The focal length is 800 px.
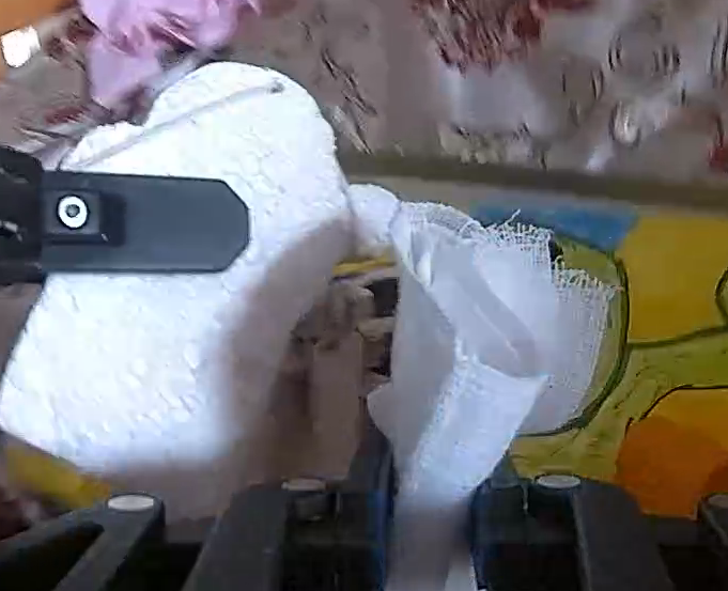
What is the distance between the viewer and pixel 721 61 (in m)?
0.42

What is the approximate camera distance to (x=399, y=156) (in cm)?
43.6

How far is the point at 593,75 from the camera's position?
45.2 centimetres

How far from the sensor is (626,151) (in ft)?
1.36

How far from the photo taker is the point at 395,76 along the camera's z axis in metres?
0.49

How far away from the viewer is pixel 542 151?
0.44m

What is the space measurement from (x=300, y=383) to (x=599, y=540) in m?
0.25

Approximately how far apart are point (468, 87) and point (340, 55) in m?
0.10

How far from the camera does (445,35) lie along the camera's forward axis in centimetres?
50.5

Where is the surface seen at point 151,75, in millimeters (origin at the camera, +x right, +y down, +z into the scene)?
(-172, -174, 603)

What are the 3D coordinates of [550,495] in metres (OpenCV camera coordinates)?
(0.024, 0.026, 0.099)

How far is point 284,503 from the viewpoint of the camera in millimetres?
92

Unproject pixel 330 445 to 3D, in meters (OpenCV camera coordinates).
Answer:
(-0.013, 0.056, 0.296)

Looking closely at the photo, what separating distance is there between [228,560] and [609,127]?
402mm

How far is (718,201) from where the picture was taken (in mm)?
364

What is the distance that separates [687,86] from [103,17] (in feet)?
1.67

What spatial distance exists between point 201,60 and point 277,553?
61.8 centimetres

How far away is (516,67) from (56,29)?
0.46m
